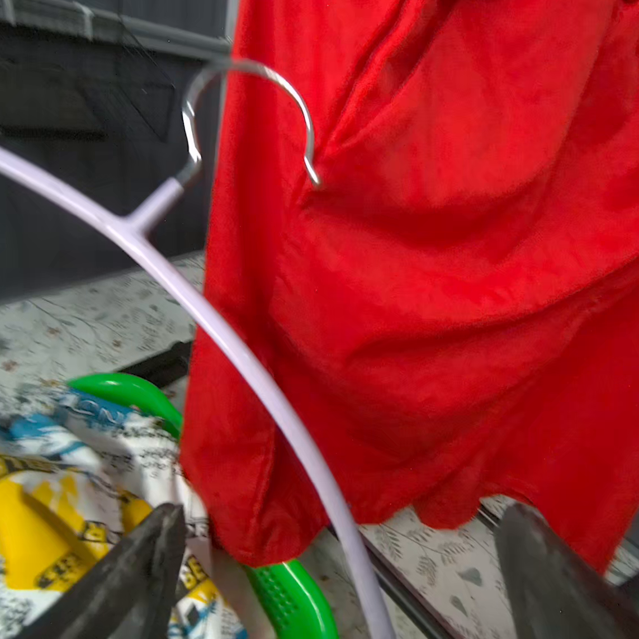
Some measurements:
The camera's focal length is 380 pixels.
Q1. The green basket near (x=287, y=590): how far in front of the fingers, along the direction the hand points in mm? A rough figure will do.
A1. That'd be 122mm.

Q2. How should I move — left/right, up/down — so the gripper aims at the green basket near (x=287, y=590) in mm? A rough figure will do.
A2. Move 52mm left and 250mm down to align with the green basket near (x=287, y=590).

